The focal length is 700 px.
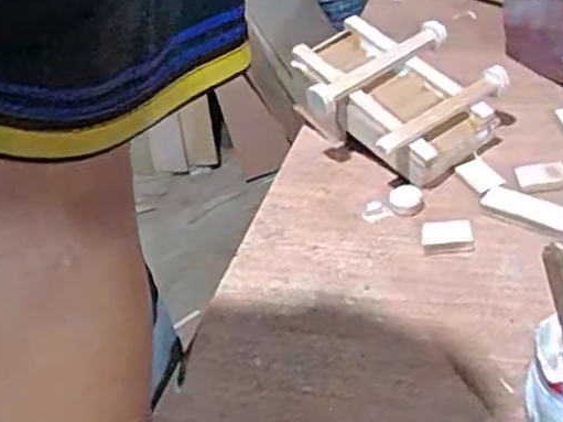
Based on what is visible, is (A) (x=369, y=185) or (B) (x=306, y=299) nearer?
(B) (x=306, y=299)

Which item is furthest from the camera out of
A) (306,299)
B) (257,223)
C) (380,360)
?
(257,223)

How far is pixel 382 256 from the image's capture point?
22.64 inches

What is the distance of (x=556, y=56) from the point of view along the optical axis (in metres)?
0.706

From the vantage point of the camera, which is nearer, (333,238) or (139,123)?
(139,123)

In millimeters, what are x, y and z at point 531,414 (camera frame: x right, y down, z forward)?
(141, 115, 381)

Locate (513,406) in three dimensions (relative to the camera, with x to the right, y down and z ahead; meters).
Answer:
(0.150, 0.126, 0.437)

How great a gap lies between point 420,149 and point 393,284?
0.436 ft

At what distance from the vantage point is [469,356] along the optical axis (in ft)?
1.584

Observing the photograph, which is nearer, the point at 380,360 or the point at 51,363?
the point at 51,363

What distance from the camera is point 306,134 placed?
71.8cm

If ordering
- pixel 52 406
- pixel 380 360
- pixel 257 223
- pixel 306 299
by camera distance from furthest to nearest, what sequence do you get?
pixel 257 223 → pixel 306 299 → pixel 380 360 → pixel 52 406

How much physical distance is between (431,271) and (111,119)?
353mm

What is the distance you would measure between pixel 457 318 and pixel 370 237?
0.116 m

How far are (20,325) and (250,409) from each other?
0.871 feet

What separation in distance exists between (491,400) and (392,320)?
0.102 metres

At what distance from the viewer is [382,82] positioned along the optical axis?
67.4cm

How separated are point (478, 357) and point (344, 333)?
0.101 m

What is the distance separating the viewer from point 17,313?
0.259 metres

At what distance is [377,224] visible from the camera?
0.608m

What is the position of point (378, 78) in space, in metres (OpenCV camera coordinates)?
(0.094, -0.128, 0.674)

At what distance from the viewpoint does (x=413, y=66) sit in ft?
2.238

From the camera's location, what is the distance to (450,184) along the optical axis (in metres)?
0.621
